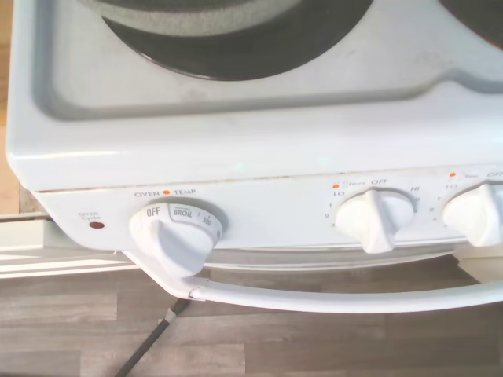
**what depth is the burner knob located at (376, 218) at**
286mm.

**Ignore everything else; how wide is the large oven knob located at (177, 232)?**
53mm.

**Camera distance of the large oven knob located at (177, 232)?**
297mm.

